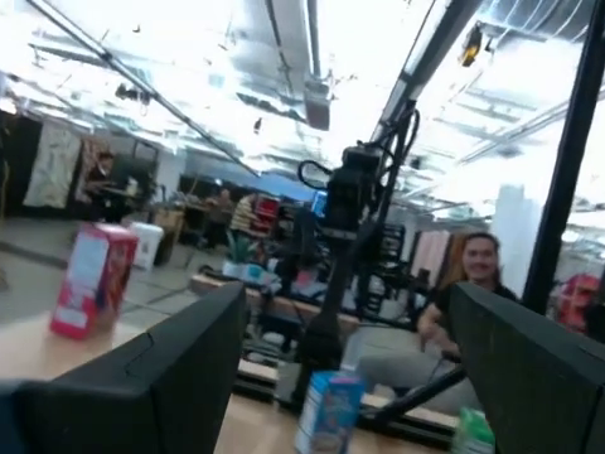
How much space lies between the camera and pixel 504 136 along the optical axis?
14.243ft

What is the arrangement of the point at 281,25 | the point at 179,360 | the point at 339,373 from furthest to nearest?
1. the point at 281,25
2. the point at 339,373
3. the point at 179,360

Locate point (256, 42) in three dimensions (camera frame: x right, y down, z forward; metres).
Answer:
(-0.450, -1.824, 4.046)

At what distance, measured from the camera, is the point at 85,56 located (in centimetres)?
502.6

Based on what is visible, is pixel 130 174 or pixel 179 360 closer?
pixel 179 360

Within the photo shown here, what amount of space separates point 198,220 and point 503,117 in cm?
390.8

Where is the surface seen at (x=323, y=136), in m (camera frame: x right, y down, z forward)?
(0.289, -1.225, 5.556)

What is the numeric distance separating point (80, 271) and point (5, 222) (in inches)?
223.08

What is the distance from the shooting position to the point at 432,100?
12.955ft

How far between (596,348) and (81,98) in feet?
20.535

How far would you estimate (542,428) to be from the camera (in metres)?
0.068

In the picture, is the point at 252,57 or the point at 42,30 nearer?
the point at 252,57

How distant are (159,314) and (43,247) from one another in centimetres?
243.3

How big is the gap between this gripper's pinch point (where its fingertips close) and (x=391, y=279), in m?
2.190

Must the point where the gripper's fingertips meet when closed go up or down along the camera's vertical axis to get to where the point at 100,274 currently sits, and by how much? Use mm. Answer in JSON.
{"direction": "down", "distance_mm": 34}

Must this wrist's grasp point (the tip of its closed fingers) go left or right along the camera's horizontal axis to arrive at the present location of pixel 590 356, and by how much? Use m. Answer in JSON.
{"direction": "right", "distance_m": 0.033}

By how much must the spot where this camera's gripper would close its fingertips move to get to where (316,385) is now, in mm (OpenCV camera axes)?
(9, 220, 507)

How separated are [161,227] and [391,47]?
11.973ft

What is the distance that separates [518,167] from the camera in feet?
15.358

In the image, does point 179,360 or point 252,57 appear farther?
point 252,57

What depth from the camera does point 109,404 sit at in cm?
4.9

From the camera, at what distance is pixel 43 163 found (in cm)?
479.7

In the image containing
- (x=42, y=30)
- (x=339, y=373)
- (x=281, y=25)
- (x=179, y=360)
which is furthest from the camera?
(x=42, y=30)

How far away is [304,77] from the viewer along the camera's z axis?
4410 mm

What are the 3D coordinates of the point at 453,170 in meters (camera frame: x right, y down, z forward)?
(1.917, -0.713, 5.115)

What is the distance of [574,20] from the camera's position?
207.2 cm

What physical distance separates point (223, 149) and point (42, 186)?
2.190 meters
